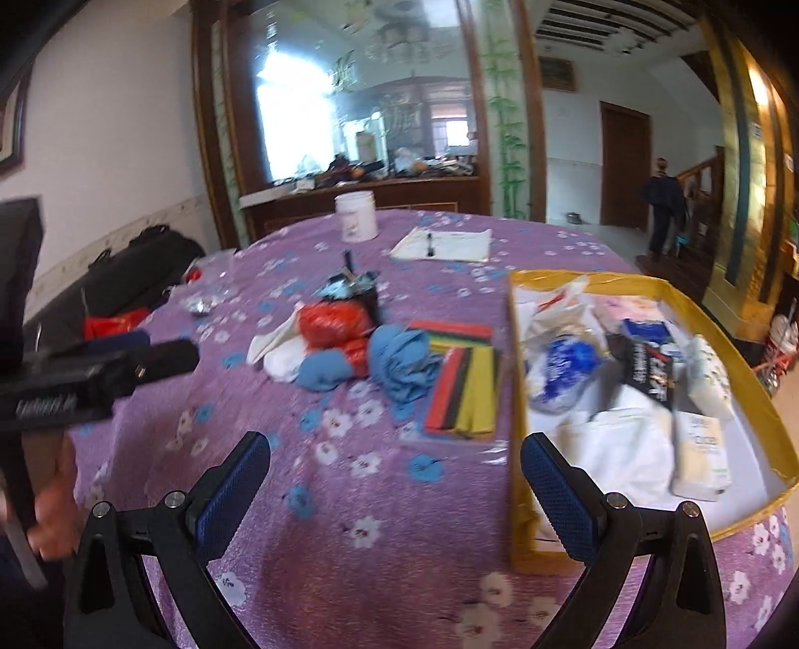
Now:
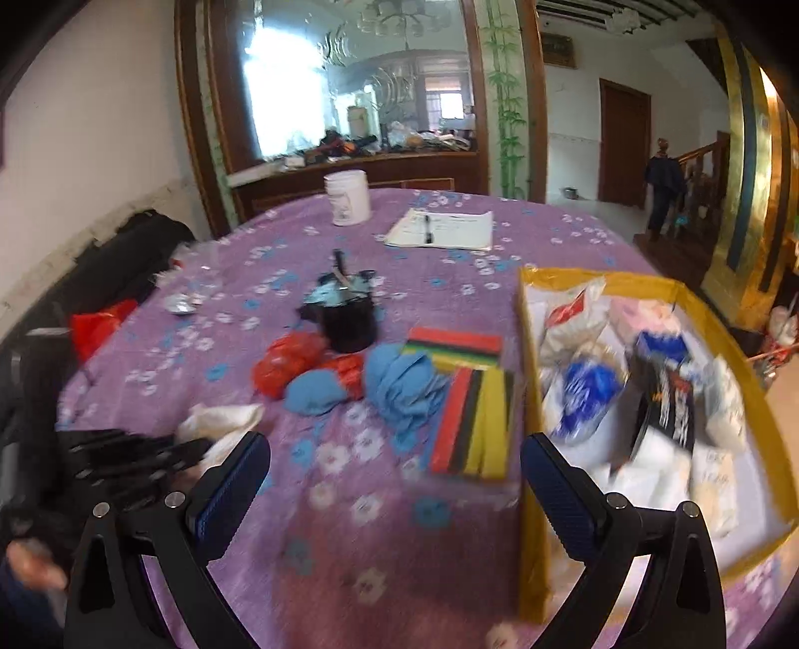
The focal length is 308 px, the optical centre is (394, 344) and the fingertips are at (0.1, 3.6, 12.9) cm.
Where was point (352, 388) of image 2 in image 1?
[357, 366]
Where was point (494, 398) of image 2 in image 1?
[482, 369]
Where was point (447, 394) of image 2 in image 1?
[441, 368]
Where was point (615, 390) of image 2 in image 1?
[595, 362]
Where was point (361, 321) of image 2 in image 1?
[367, 312]
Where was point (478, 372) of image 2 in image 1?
[469, 350]
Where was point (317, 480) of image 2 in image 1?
[322, 439]
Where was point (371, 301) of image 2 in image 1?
[375, 296]
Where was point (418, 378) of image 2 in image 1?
[415, 351]
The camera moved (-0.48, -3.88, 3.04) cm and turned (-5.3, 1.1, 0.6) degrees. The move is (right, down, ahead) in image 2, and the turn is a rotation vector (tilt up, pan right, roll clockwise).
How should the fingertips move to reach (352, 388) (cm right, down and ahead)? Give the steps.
In image 1: (357, 366)
Lens distortion: small
Without the rotation = (357, 366) rotated by (5.3, -1.1, -0.6) degrees = (351, 338)
Disparity in y = 338 - 388 = -50 px
Pixels from centre = 338 - 344 = -6 px
Depth = (focal length * move down - pixels from centre * move ahead) / disparity = (308 * (-3.88) - (-6) * 3.04) / (-50) = (-1195.04 - (-18.24)) / (-50) = -1176.8 / (-50) = 23.5 cm
Right of the camera = (x - centre x) * depth / focal length = (352 - 394) * 23.5 / 308 = -3.2 cm
Down from the camera = (y - centre y) * depth / focal length = (388 - 344) * 23.5 / 308 = 3.4 cm
Offset = (right, down, depth) - fingertips = (-3.2, 3.4, 23.5) - (0.1, 3.6, 12.9) = (-3.3, -0.2, 10.6) cm
Between the fingers? no
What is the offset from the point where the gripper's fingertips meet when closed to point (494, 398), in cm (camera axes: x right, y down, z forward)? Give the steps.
In image 1: (482, 369)
Lens distortion: small
Without the rotation = (482, 369) rotated by (5.3, -1.1, -0.6) degrees = (475, 340)
Disparity in y = 340 - 398 = -58 px
Pixels from centre = 340 - 344 = -4 px
Depth = (focal length * move down - pixels from centre * move ahead) / disparity = (308 * (-3.88) - (-4) * 3.04) / (-58) = (-1195.04 - (-12.16)) / (-58) = -1182.88 / (-58) = 20.4 cm
Right of the camera ≈ 7.0 cm
Down from the camera ≈ 3.8 cm
Offset = (right, down, depth) - fingertips = (7.0, 3.8, 20.4) - (0.1, 3.6, 12.9) = (6.9, 0.2, 7.5) cm
Between the fingers? no
